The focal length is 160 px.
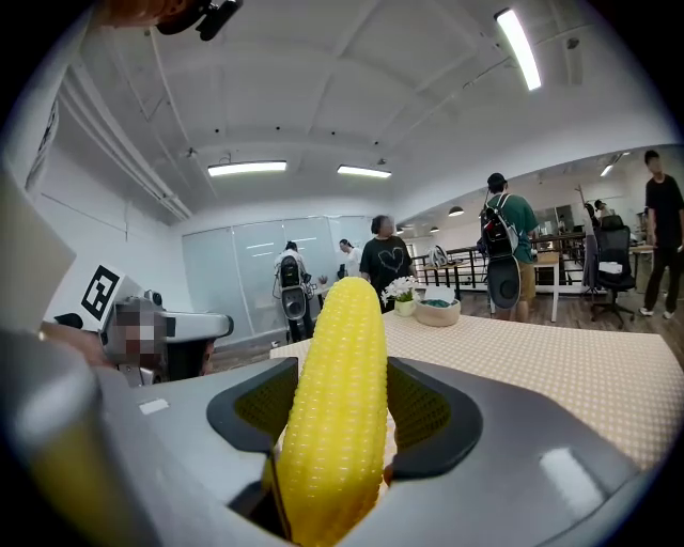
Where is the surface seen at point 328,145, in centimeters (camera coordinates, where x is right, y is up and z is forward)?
(-25.3, 251.9, 261.2)

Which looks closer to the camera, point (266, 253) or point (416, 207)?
point (266, 253)

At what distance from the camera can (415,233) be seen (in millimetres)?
6268

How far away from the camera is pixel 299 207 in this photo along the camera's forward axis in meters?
3.457

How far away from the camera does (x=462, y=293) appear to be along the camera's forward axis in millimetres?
3158

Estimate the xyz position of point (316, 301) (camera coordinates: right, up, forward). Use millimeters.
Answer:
(-513, -524, 3279)

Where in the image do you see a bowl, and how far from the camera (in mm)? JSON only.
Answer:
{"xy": [438, 311], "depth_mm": 572}

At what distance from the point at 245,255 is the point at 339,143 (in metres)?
2.947

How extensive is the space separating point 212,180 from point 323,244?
2815 millimetres

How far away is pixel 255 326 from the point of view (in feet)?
9.815

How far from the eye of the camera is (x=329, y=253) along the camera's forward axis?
3.744 metres

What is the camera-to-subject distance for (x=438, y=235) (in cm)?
624.0

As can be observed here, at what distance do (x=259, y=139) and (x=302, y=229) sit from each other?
1.973 m

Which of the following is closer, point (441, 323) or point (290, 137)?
point (441, 323)

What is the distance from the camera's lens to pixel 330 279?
3735 millimetres

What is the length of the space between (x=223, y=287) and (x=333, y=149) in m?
3.487

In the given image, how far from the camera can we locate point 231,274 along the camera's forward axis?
9.292 feet

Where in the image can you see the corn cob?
(336, 395)

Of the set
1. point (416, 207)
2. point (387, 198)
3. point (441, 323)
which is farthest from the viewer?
point (387, 198)
